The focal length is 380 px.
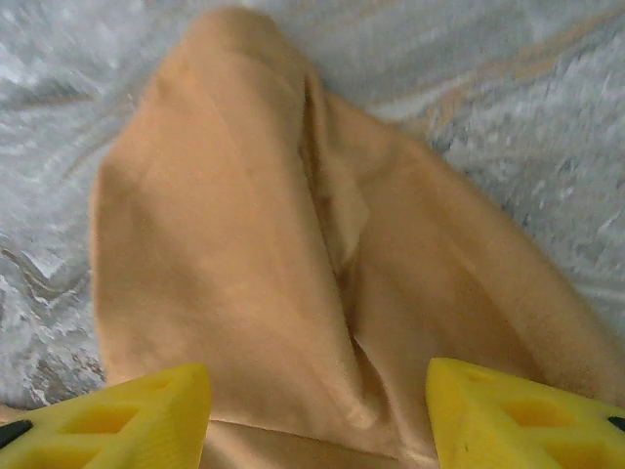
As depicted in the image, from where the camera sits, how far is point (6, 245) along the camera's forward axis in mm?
190

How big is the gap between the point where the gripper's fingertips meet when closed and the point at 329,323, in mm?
19

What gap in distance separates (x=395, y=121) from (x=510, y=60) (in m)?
0.032

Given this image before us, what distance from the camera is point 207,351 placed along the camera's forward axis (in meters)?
0.132

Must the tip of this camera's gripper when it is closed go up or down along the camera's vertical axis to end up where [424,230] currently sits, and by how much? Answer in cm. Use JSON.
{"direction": "up", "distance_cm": 3.7}

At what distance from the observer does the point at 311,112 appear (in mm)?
114

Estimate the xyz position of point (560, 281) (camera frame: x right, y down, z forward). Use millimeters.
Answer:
(61, 12, 94)

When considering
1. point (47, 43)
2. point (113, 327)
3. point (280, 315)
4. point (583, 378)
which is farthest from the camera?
point (47, 43)

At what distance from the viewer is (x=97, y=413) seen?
0.234 ft

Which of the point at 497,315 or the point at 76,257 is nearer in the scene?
the point at 497,315

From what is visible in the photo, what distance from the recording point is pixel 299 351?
118 millimetres

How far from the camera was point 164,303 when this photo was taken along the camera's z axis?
13.9cm

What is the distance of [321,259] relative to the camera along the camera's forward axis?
0.363 feet

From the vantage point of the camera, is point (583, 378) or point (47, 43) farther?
point (47, 43)

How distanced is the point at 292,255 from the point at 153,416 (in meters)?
0.058

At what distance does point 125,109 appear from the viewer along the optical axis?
15.1cm

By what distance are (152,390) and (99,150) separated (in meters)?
0.120

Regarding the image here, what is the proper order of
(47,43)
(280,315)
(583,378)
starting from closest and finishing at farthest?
1. (583,378)
2. (280,315)
3. (47,43)

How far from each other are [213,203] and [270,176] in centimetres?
2.7

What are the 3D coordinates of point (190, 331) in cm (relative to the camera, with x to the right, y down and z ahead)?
(-4.3, 3.4, 13.4)

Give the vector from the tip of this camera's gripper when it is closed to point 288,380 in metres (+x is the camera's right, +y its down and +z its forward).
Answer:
(-0.009, 0.011, 0.027)

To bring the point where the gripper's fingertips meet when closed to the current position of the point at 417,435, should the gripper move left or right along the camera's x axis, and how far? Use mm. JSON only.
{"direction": "right", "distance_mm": 27}

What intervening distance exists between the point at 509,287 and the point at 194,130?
107 mm

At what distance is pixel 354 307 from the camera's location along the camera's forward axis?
11.2 cm

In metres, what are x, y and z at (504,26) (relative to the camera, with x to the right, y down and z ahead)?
(0.049, -0.053, 0.097)

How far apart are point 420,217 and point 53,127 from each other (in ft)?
0.542
